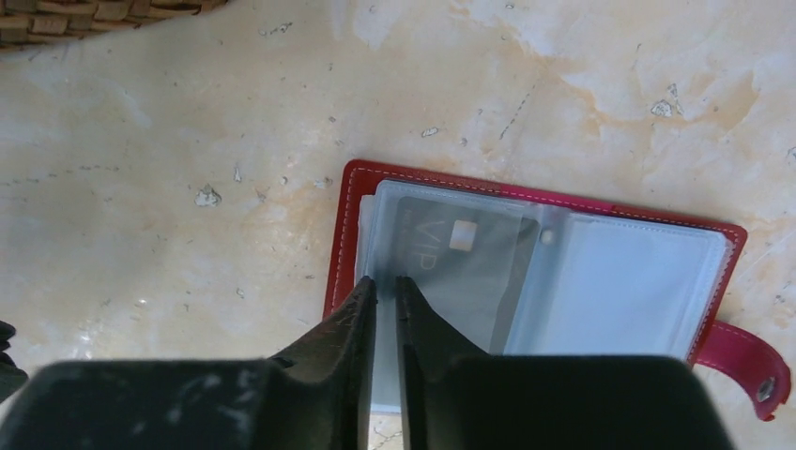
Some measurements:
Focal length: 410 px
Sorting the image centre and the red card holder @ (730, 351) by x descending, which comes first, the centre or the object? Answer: the object
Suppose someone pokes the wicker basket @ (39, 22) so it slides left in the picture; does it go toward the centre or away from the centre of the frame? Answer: away from the centre
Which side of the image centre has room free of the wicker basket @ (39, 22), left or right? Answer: right
